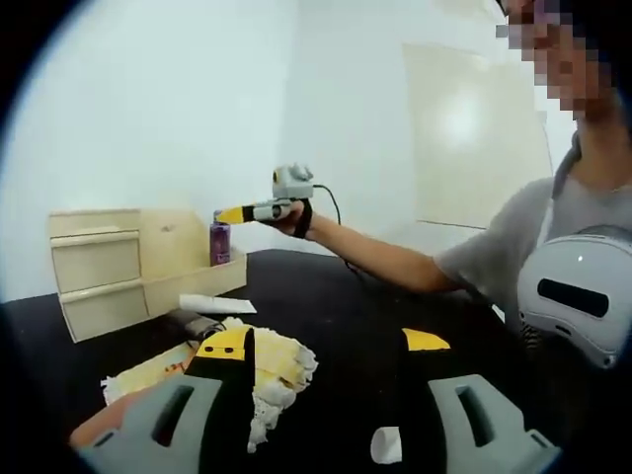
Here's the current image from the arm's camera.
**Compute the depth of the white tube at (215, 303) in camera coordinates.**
about 259mm

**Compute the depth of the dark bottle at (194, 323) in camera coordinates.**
about 142mm

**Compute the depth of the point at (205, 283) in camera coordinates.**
about 296mm

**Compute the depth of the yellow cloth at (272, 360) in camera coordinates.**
about 153mm

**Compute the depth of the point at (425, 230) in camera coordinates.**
about 623mm

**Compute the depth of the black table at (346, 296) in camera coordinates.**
about 374mm

